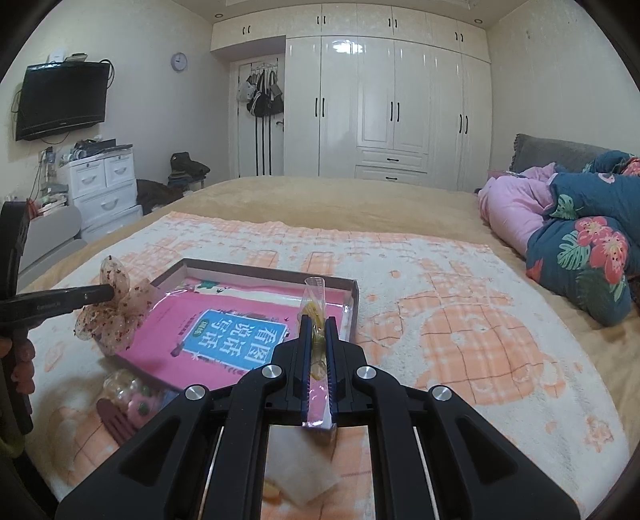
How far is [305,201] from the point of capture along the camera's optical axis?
939 mm

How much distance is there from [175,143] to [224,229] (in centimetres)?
218.3

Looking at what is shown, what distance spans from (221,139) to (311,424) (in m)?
3.496

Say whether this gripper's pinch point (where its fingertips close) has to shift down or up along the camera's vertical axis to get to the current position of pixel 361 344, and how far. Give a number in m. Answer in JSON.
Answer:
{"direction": "down", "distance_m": 0.062}

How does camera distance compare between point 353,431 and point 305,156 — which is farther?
point 305,156

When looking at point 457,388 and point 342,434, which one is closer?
point 342,434

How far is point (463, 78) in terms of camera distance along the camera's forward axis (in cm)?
176.6

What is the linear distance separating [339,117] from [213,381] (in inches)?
105.13

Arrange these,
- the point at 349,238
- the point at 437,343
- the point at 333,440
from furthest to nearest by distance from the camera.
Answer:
1. the point at 349,238
2. the point at 437,343
3. the point at 333,440

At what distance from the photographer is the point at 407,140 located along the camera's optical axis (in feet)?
7.410

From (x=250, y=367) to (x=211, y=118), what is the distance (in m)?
3.235

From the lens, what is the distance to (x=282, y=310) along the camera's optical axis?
0.337 metres

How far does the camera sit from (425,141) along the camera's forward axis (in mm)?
2217

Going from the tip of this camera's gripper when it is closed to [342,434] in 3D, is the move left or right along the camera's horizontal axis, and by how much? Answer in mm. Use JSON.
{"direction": "right", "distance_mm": 21}

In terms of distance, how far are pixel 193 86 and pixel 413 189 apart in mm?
2583

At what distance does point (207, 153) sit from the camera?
262.5 cm

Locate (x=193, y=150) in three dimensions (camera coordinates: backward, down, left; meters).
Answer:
(-2.344, -1.286, 1.419)

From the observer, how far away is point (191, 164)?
208.1cm

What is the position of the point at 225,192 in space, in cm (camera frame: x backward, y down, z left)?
(-112.0, -34.7, 45.8)

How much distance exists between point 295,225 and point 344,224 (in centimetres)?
13.9

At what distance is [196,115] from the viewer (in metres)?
2.217

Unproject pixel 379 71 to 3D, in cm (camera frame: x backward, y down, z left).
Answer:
(-195.3, -203.2, -65.2)

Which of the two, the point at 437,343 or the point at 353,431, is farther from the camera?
the point at 437,343

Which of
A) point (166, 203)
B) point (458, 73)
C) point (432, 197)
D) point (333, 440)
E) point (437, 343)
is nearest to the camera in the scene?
point (333, 440)

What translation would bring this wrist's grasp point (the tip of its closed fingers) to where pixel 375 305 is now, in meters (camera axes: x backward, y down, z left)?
(-0.216, 0.025, -0.082)

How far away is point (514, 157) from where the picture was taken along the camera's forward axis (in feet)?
4.680

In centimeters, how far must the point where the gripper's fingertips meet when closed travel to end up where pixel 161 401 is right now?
17.2
